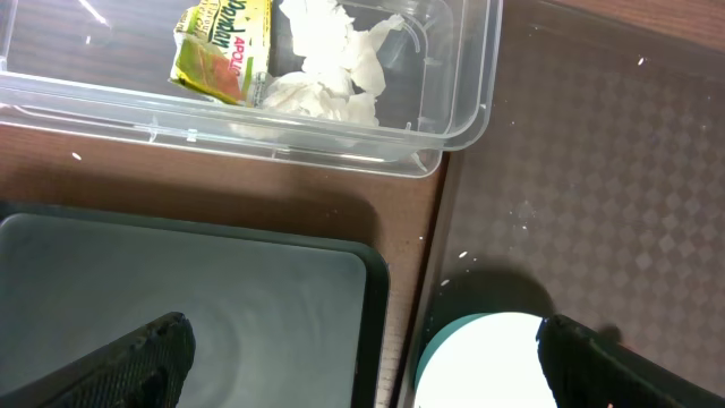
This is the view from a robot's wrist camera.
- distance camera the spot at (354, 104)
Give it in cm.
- Maybe 22.4 centimetres.
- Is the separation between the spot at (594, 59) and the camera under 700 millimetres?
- yes
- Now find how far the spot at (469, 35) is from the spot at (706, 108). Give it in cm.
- ~25.8 centimetres
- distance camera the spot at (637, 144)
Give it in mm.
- Depth: 300 millimetres.
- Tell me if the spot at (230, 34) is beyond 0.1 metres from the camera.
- yes
